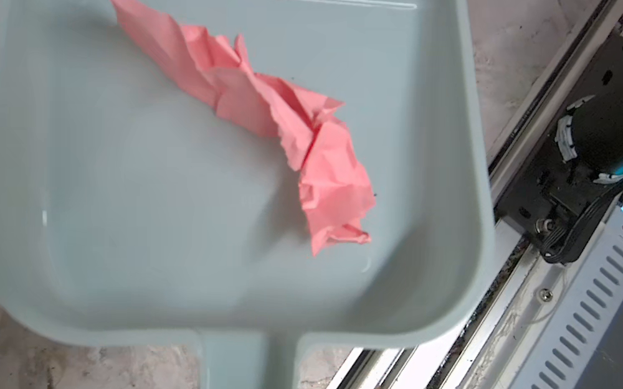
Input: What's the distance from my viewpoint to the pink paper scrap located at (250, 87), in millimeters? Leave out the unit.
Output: 108
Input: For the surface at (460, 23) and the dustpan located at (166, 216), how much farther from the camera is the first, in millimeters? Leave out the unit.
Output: 23
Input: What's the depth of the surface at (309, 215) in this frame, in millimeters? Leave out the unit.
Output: 114
